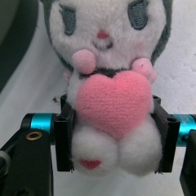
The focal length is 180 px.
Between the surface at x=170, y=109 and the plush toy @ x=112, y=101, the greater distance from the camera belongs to the surface at x=170, y=109.
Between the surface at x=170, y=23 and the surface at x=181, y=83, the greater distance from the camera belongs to the surface at x=181, y=83.
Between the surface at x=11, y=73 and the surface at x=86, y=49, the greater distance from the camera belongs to the surface at x=11, y=73.
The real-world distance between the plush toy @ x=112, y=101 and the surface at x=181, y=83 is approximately 3.7 inches.
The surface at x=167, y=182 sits 5.0 inches from the camera.
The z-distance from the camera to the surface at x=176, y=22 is 5.2 inches.
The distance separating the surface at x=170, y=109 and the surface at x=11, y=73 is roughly 4.7 inches.
